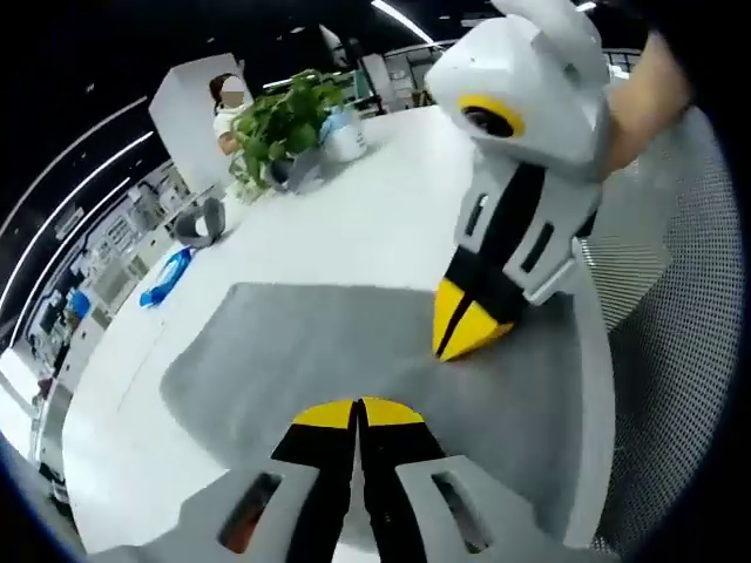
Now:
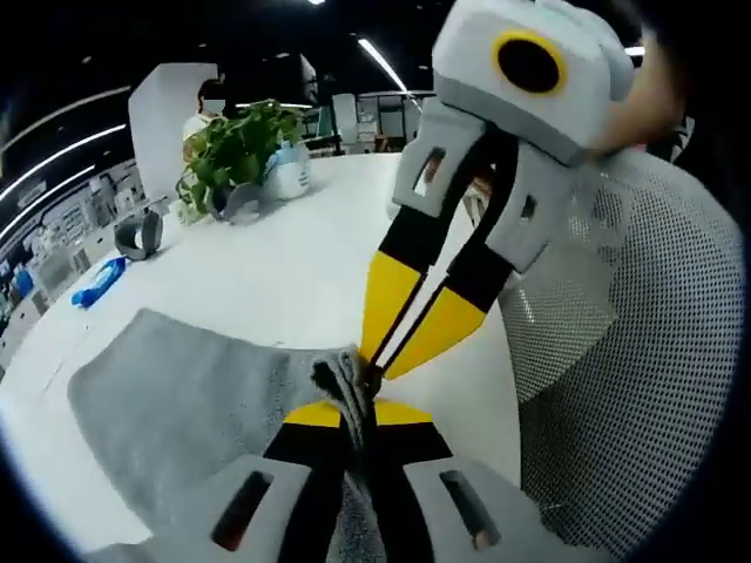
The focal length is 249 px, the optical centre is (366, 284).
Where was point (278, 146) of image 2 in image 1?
[328, 112]
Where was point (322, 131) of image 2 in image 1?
[361, 93]
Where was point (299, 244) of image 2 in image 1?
[377, 200]
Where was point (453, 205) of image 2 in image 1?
moved
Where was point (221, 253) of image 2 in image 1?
[296, 220]
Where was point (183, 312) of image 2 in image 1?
[271, 280]
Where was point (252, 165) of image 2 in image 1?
[308, 134]
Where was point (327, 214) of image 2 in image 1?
[395, 169]
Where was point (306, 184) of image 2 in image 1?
[364, 145]
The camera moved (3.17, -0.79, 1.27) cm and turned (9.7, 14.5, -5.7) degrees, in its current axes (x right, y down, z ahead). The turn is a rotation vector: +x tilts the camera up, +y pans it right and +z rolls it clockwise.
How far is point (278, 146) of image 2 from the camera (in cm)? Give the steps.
In image 1: (328, 112)
Lens distortion: too large to triangulate
Depth ≈ 54.8 cm
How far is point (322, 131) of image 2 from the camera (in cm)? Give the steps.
In image 1: (361, 93)
Lens distortion: too large to triangulate
Depth ≈ 163.1 cm
